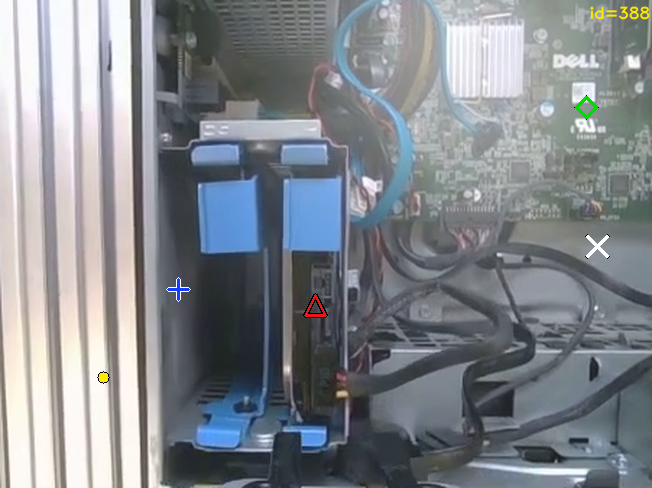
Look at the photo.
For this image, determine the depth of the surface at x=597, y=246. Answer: 35.7 centimetres.
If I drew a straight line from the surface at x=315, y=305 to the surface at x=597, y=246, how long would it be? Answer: 22.2 centimetres.
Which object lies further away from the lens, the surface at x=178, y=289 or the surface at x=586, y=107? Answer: The surface at x=586, y=107.
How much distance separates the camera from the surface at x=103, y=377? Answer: 36.7 centimetres.
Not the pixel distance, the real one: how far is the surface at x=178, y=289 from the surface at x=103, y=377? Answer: 16.8 centimetres.
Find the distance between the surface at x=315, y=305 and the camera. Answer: 21.4 centimetres.
